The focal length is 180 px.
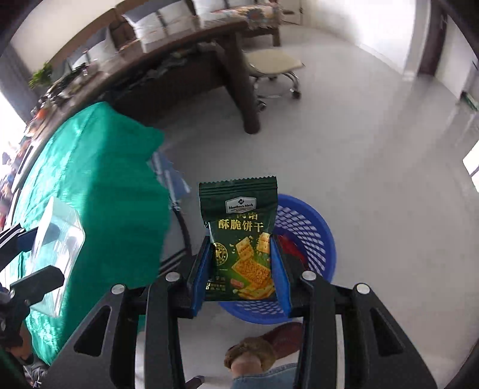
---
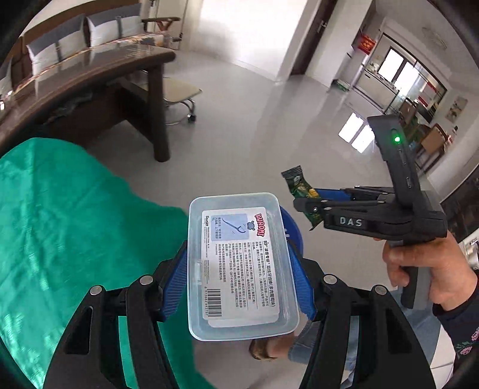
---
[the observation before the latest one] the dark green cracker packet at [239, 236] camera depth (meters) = 0.110
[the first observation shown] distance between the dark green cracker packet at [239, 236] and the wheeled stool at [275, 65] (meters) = 0.824
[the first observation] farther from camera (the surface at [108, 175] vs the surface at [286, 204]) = surface at [286, 204]
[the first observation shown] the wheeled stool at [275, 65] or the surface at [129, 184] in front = surface at [129, 184]
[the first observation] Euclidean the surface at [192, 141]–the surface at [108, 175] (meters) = 0.645
